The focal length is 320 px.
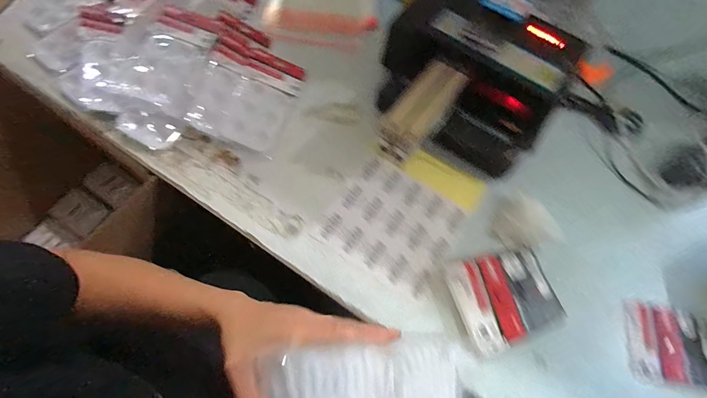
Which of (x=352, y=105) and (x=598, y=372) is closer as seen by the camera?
(x=598, y=372)

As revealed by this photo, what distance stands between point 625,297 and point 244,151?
0.628 m

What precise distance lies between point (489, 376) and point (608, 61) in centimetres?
67.3

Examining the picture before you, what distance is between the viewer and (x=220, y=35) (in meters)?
0.562

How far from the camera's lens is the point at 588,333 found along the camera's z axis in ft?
1.511

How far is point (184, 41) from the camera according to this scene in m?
0.554

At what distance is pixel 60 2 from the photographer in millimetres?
599

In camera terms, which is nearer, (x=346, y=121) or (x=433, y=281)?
(x=433, y=281)

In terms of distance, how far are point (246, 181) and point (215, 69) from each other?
201 millimetres

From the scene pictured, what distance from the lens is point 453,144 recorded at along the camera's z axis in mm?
547

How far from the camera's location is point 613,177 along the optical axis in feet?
1.902

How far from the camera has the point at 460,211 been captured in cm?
52.7

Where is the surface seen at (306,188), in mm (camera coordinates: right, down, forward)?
(-76, -16, 522)

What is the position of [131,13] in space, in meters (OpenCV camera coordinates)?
(-0.388, -0.323, 0.567)

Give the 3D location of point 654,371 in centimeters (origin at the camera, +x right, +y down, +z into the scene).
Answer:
(41.6, 23.9, 44.9)

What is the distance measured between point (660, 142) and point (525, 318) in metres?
0.463

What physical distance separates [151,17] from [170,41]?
0.056 metres

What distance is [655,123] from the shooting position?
622mm

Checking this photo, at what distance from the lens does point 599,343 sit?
458 mm

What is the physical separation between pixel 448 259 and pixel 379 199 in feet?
0.462
